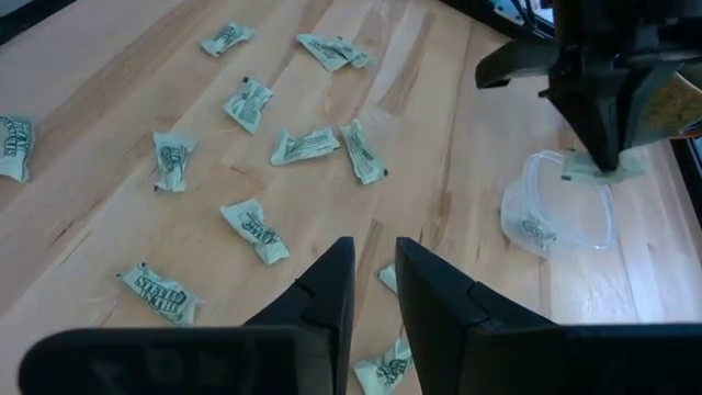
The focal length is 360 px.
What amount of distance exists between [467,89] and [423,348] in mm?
413

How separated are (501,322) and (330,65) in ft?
1.166

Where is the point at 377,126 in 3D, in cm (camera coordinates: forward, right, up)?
(35.5, 2.9, 6.8)

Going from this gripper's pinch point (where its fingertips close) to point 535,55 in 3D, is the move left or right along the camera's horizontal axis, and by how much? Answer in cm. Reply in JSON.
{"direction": "right", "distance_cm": 11.0}

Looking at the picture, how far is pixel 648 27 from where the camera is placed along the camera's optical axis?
230 millimetres

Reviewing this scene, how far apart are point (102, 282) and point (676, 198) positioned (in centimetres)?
62.6

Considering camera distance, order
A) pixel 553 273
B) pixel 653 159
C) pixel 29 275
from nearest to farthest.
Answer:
pixel 29 275 → pixel 553 273 → pixel 653 159

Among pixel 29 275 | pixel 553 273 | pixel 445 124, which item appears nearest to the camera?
pixel 29 275

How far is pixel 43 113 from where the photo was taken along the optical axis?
25.4 cm

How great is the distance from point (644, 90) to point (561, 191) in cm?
15.7

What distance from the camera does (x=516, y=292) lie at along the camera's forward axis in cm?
30.6

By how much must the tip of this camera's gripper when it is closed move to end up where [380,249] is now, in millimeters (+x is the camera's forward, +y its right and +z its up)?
(176, 14, -25)

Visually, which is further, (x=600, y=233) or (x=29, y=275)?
(x=600, y=233)

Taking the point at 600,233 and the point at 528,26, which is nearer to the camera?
the point at 600,233

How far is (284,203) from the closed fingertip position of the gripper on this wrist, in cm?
18.1

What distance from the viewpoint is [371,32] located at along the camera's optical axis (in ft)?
1.422

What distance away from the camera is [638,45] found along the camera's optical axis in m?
0.234

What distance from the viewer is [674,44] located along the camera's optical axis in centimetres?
24.1

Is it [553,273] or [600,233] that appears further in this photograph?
[553,273]

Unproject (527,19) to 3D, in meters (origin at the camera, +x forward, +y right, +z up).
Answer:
(0.540, 0.271, 0.267)

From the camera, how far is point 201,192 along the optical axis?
0.262m

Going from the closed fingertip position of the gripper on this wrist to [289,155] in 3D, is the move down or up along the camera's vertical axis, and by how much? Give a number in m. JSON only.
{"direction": "up", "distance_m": 0.052}

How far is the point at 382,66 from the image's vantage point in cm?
40.8

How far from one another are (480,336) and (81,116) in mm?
310

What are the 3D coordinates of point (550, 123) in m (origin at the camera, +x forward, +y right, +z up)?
(0.458, 0.259, 0.092)

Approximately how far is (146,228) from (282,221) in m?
0.091

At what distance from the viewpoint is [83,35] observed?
29.9 centimetres
